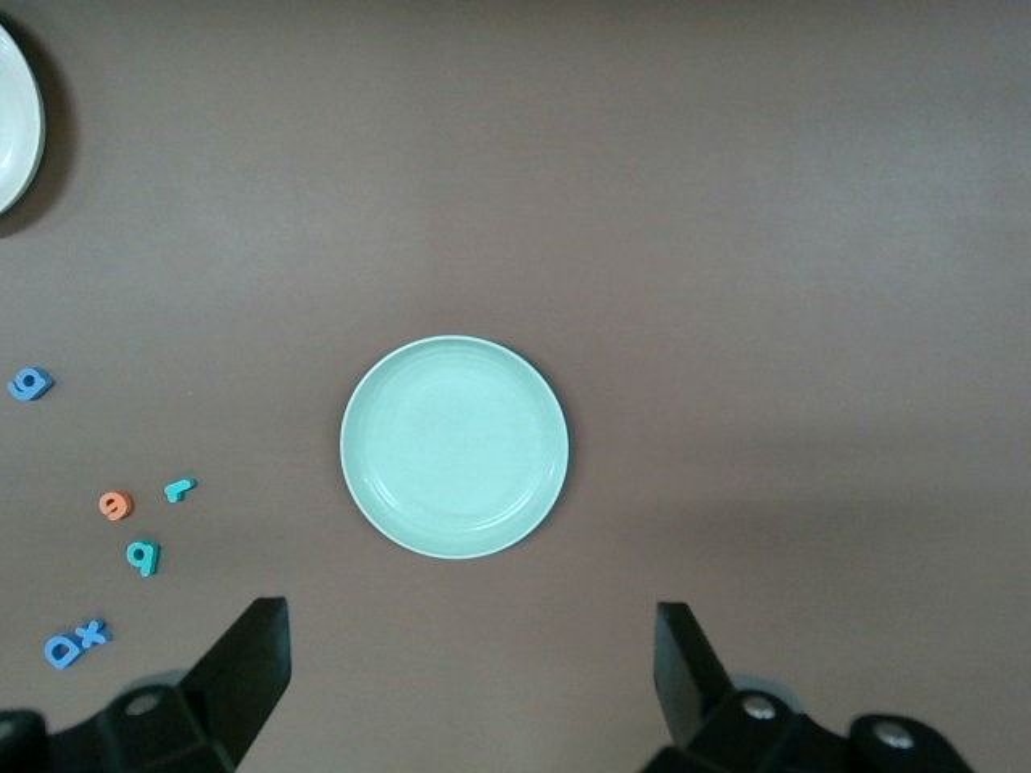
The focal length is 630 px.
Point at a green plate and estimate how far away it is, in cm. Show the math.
Pixel: (453, 434)
Edge pixels: (342, 447), (567, 447)
Span in pixels = 567 - 342 = 225 px
Physical span ~ 19.7 cm
Depth = focal length * physical span / span in pixels = 630 * 19.7 / 225 = 55.2 cm
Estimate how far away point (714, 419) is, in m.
0.556
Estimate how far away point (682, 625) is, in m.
0.132
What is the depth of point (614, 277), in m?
0.542
